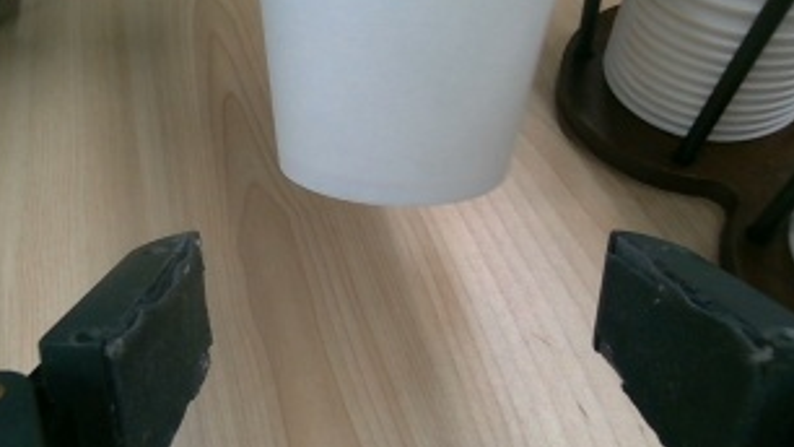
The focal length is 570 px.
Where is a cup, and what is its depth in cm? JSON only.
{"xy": [406, 9], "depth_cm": 9.5}
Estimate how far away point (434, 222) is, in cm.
21.9
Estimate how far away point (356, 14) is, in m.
0.098
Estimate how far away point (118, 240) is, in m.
0.231
